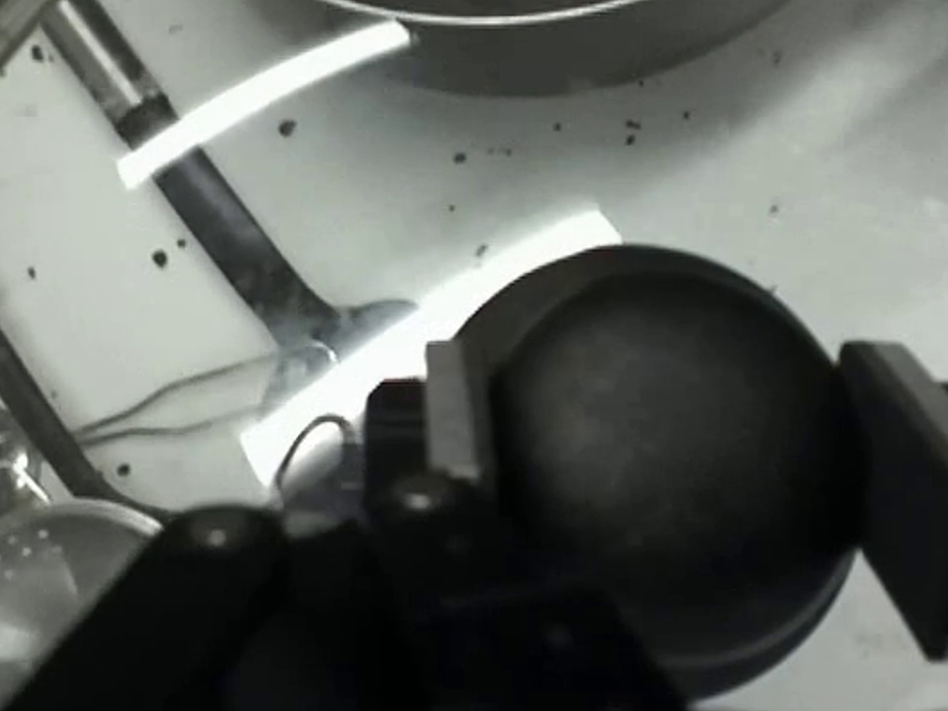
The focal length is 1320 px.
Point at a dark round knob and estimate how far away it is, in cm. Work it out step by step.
Pixel: (672, 421)
Endpoints: (513, 285), (831, 603)
Apparent size = √((831 − 513)² + (603 − 285)²) = 450 px
Actual size ≈ 5.6 cm
Distance from the camera = focal length × actual size ÷ apparent size = 1320 × 5.6 ÷ 450 = 16.4 cm
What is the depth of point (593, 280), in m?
0.173
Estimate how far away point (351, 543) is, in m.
0.126
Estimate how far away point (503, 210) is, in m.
0.425
